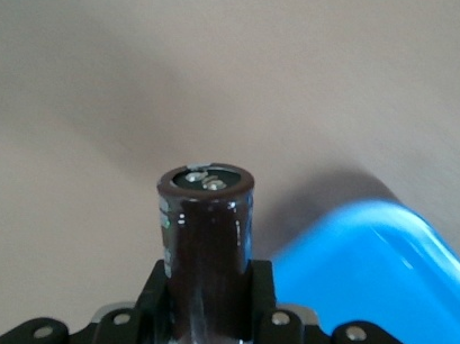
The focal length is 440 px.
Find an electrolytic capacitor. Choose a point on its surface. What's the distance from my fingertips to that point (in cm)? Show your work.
Where the fingertips would meet: at (212, 301), depth ≈ 16.4 cm
Electrolytic capacitor: at (207, 198), depth ≈ 12.0 cm
Forward = object depth - fingertip depth = 12.0 - 16.4 = -4.4 cm
Right of the fingertips ≈ 0.1 cm
Down from the fingertips ≈ -4.5 cm
Total distance = √(forward² + right² + down²) = √((-4.4)² + 0.1² + (-4.5)²) = 6.3 cm
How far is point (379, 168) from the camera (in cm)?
24.6
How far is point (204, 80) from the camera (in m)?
0.239
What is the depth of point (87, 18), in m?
0.234
